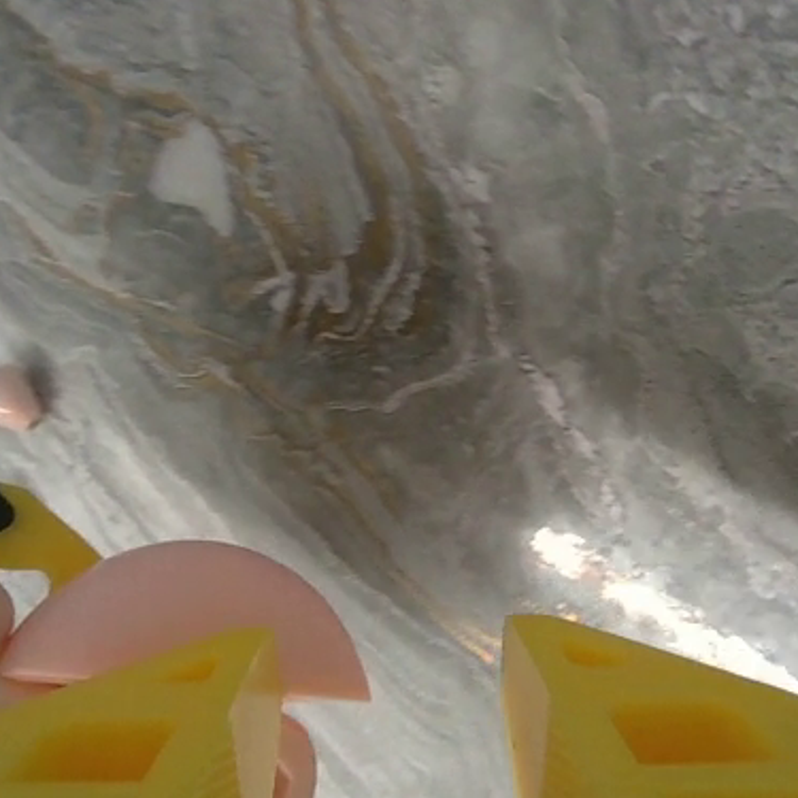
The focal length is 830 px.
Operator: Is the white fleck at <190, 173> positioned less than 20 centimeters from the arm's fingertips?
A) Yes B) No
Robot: A
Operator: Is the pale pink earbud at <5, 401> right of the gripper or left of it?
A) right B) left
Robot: B
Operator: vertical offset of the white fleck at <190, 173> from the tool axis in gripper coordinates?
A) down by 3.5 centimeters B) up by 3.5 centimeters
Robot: B
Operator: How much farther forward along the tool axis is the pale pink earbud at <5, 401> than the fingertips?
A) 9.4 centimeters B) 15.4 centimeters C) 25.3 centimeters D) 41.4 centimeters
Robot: A
